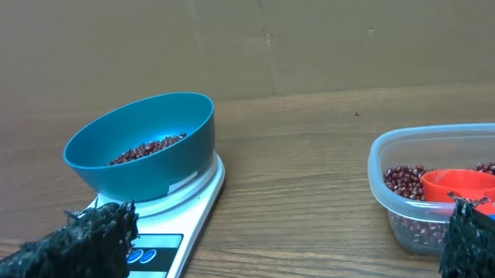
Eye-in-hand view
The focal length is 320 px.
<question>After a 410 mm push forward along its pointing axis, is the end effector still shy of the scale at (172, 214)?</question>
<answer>No</answer>
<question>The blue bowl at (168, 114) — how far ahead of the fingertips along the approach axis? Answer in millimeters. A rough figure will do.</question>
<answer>Close to 331 mm.</answer>
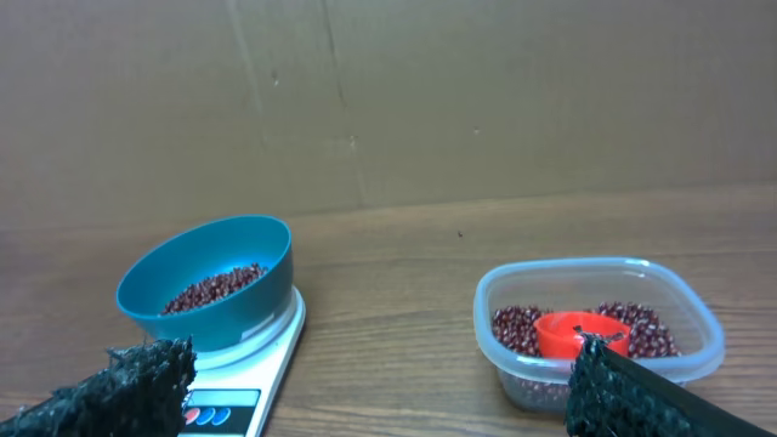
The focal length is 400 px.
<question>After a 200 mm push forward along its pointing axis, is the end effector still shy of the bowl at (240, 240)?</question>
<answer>Yes</answer>
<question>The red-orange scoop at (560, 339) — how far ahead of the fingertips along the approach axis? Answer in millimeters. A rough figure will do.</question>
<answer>Close to 150 mm.</answer>
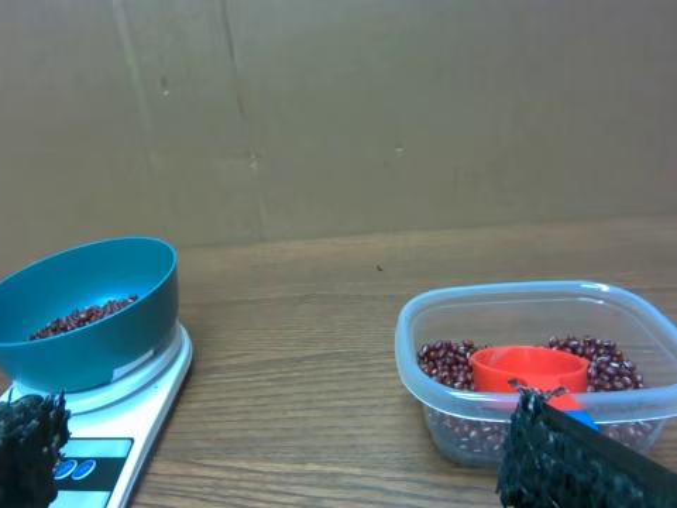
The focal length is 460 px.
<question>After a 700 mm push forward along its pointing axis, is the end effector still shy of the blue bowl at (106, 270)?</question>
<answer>No</answer>
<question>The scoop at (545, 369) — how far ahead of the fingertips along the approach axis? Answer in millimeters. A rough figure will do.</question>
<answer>Close to 155 mm.</answer>
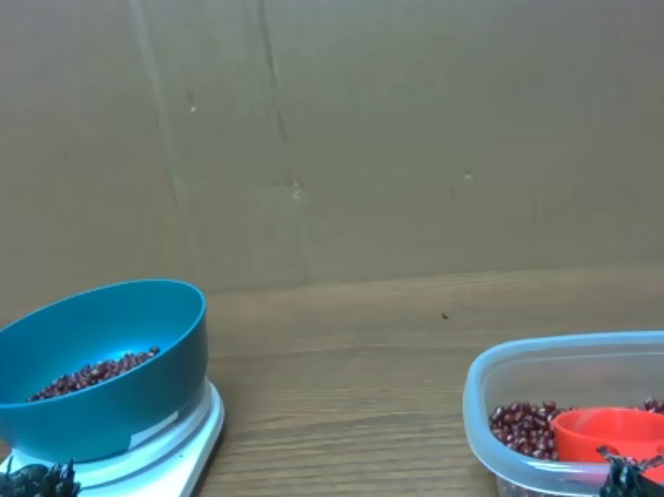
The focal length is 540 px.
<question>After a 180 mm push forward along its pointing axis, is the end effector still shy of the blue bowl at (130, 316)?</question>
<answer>Yes</answer>
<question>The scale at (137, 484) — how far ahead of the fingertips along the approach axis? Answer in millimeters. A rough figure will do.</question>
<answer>Close to 191 mm.</answer>
